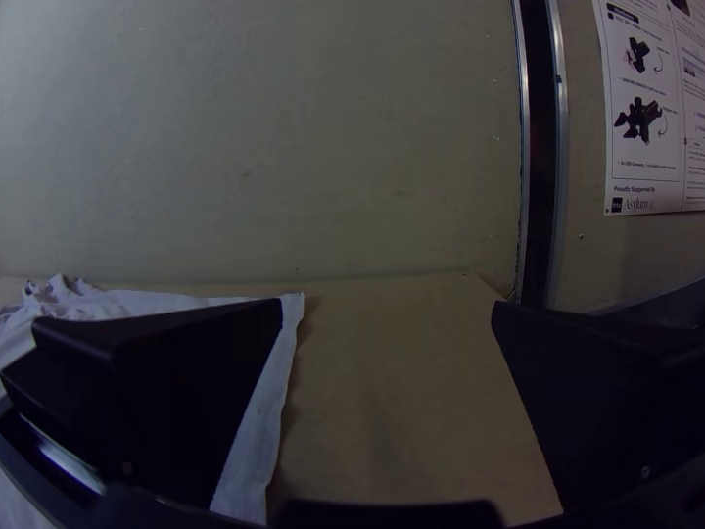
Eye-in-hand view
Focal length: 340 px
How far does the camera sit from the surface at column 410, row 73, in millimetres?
490 millimetres.
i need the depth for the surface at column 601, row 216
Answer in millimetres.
567 millimetres.
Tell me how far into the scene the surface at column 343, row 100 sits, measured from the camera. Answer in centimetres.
50.1 centimetres.
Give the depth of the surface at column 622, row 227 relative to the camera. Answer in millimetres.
579 millimetres.
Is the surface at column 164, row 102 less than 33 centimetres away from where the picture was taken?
No.
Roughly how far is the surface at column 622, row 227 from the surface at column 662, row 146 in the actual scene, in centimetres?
25.1 centimetres.
